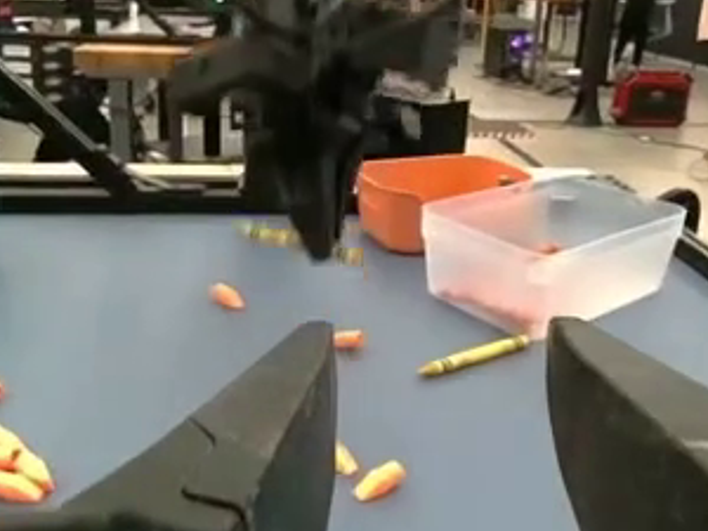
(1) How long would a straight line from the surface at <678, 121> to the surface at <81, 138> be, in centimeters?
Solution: About 453.8 cm apart.
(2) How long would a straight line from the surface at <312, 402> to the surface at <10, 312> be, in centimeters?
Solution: About 50.4 cm apart.
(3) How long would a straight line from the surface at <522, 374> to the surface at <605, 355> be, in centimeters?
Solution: About 40.0 cm apart.
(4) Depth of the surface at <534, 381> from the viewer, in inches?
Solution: About 18.6 in from the camera.
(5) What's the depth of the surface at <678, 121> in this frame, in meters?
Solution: Approximately 4.596 m.
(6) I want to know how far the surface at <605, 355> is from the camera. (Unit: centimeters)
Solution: I'd say 9.2 cm.
